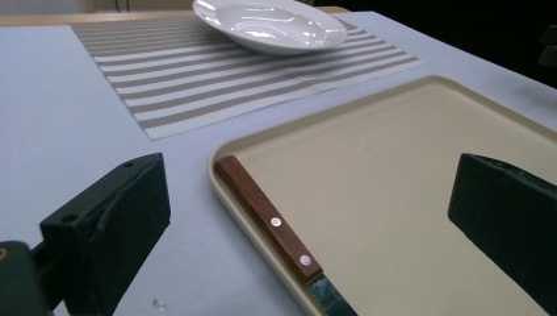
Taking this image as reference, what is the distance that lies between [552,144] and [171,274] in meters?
0.423

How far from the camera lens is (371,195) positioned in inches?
8.55

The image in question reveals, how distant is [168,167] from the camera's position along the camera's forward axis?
203 millimetres

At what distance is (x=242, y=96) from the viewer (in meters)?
0.290

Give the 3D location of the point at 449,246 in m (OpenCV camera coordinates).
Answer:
(0.118, 0.061, 0.195)

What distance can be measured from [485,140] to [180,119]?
1.057 ft

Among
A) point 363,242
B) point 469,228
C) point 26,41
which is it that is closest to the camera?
point 469,228

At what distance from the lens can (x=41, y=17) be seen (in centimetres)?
37.8

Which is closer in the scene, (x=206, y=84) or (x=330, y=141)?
(x=330, y=141)

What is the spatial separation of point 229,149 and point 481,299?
18.8cm

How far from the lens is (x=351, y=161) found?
241 millimetres

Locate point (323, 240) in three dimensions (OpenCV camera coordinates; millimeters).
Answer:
(29, 52, 181)

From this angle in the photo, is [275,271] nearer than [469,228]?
No

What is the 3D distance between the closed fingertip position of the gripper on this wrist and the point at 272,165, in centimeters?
10.9

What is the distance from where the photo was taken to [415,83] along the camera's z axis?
1.235 ft

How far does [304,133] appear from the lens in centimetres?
25.5

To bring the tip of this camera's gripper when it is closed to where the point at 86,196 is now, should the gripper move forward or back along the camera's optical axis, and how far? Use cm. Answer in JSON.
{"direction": "back", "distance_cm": 4.8}

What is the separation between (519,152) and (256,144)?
29.3 centimetres

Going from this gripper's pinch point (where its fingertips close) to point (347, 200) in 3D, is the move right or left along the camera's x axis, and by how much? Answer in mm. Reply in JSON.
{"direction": "right", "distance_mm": 40}

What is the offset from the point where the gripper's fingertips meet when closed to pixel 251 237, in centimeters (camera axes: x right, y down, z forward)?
(-2.5, 4.4, 5.3)

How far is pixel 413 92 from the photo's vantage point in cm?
37.0

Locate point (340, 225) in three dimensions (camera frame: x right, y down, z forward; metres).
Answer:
(0.042, 0.045, 0.192)

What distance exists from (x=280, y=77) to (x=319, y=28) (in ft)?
0.462

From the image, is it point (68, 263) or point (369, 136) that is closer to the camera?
point (68, 263)

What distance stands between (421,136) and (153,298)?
27.6cm

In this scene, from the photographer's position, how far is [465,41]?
2.924ft

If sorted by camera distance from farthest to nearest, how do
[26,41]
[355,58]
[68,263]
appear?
[355,58], [26,41], [68,263]
